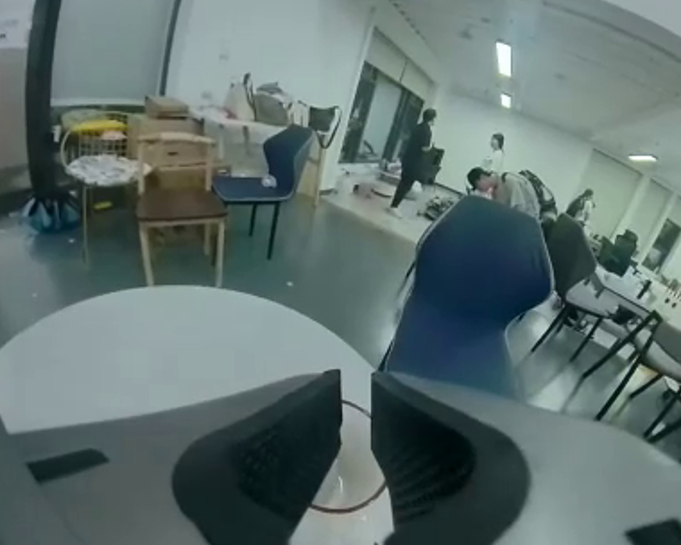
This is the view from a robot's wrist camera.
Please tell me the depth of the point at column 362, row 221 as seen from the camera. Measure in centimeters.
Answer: Approx. 307.6cm.
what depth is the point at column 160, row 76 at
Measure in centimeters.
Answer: Approx. 182.1cm.
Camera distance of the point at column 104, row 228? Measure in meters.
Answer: Approx. 1.588m.
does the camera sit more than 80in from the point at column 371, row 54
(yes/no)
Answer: Yes.
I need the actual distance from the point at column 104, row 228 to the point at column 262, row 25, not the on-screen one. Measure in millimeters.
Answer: Approx. 2277mm.
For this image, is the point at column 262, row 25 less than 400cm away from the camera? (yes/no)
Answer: Yes.
